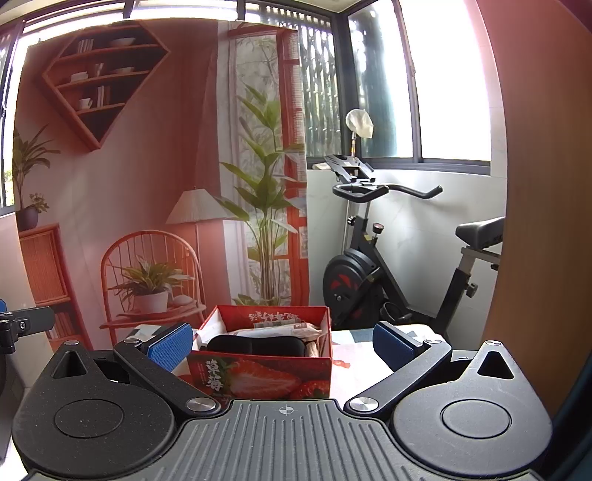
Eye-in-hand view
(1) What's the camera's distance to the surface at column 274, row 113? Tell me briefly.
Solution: Roughly 105.4 cm.
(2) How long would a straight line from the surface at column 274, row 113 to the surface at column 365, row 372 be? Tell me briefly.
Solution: approx 102.0 cm
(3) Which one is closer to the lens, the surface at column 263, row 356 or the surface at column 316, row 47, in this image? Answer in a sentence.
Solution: The surface at column 263, row 356 is nearer.
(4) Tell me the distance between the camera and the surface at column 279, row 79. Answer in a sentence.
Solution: That's 102.0 cm.
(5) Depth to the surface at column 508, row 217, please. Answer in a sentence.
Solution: I'd estimate 42.3 cm.
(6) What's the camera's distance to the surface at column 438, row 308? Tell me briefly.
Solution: About 123.2 cm.
